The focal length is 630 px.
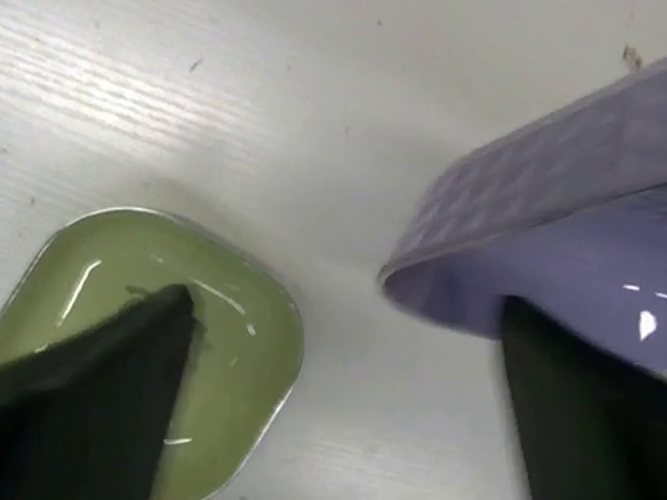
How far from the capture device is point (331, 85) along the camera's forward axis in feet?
1.157

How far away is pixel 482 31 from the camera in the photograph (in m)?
0.366

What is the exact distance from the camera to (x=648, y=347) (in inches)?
7.64

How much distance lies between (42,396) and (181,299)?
6.1 cm

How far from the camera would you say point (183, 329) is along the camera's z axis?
0.476 ft

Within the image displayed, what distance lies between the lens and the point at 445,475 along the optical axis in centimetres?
40.4

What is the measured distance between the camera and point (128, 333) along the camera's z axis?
0.114 metres

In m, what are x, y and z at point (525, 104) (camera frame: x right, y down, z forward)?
(0.119, -0.090, 0.379)

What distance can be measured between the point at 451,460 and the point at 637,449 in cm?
35.6

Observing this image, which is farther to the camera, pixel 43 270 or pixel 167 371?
pixel 43 270

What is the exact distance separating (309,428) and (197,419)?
0.066m

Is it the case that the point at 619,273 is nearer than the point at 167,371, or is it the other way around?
the point at 167,371

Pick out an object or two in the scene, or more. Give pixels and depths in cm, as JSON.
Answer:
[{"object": "green plate", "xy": [237, 352], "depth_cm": 36.1}]

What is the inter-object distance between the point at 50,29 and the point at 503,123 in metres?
0.255

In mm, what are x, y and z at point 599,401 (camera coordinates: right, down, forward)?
(35, 20, 81)

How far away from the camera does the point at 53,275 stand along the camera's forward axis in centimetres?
32.7

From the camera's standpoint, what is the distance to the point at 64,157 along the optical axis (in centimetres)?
33.0

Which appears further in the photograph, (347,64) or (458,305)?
(347,64)
